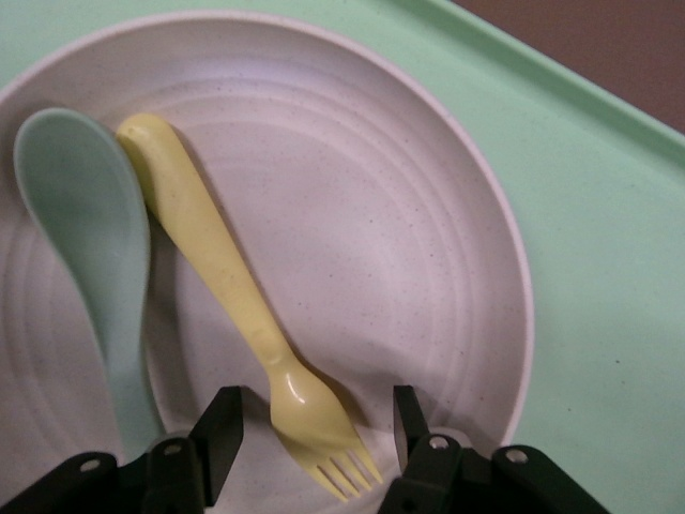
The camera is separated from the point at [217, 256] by fourteen centimetres.
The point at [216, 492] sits twelve centimetres from the camera.
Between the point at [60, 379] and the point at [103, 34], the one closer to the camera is the point at [103, 34].
